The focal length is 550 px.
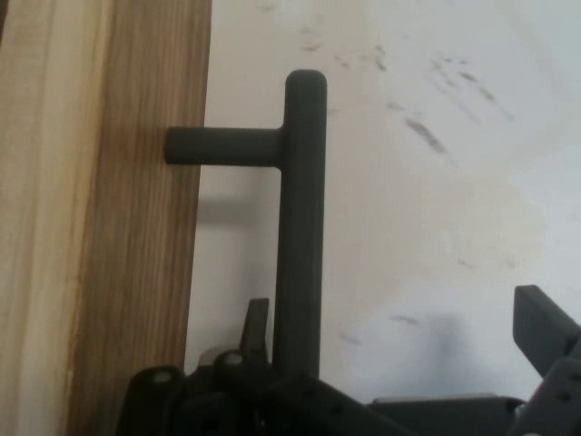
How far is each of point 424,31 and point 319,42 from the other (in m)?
0.05

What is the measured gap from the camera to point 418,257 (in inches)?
9.62

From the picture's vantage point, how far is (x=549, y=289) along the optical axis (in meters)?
0.24

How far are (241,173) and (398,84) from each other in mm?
86

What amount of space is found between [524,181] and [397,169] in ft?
0.18

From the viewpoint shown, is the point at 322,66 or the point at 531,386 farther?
the point at 322,66

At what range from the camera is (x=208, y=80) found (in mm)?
272

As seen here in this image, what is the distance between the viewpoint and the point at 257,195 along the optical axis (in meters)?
0.26

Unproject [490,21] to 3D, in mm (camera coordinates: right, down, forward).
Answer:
(96, -94, 267)

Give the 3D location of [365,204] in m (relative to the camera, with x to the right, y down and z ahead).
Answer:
(0.034, -0.006, 0.252)

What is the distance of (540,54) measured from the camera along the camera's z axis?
10.27 inches

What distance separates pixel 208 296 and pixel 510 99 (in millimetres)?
166

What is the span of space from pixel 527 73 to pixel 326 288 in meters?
0.14

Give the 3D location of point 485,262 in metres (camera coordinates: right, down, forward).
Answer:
(0.085, 0.020, 0.242)

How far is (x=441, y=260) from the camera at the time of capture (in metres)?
0.24

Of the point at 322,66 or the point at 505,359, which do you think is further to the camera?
the point at 322,66

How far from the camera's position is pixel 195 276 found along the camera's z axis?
25.1 centimetres

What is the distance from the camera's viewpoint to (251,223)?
0.833 feet

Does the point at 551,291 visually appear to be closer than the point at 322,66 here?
Yes

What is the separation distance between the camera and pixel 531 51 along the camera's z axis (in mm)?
262
